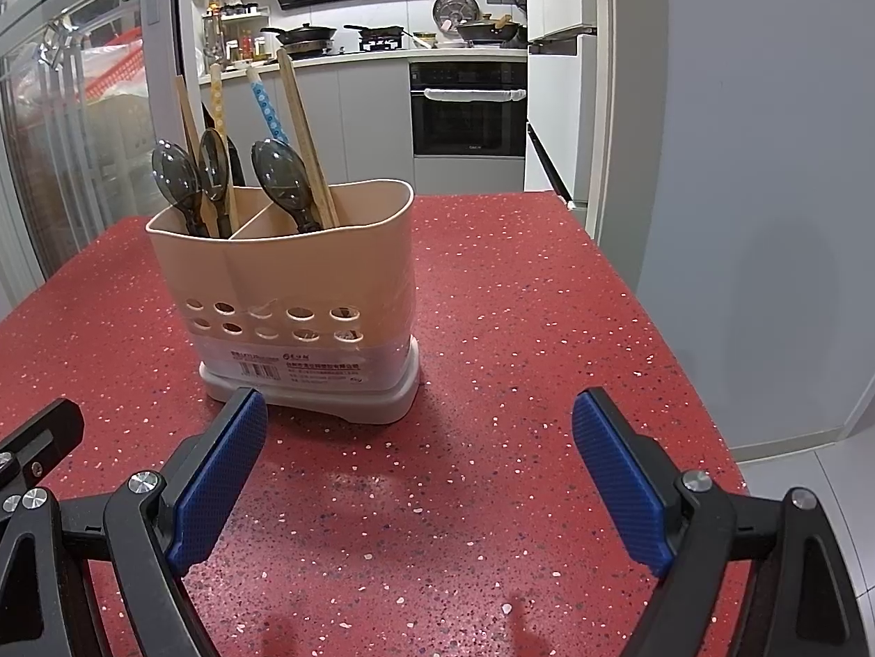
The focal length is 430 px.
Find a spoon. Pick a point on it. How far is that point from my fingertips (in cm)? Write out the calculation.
Where the fingertips would meet: at (421, 397), depth ≈ 12.9 cm
Spoon: at (280, 168), depth ≈ 25.5 cm
Ahead = object depth - fingertip depth = 25.5 - 12.9 = 12.6 cm
Right of the fingertips ≈ -8.8 cm
Down from the fingertips ≈ -10.6 cm
Total distance = sqrt(ahead^2 + right^2 + down^2) = sqrt(12.6^2 + (-8.8)^2 + (-10.6)^2) = 18.7 cm
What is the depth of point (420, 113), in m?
1.92
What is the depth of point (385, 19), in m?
2.15
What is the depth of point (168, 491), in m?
0.07
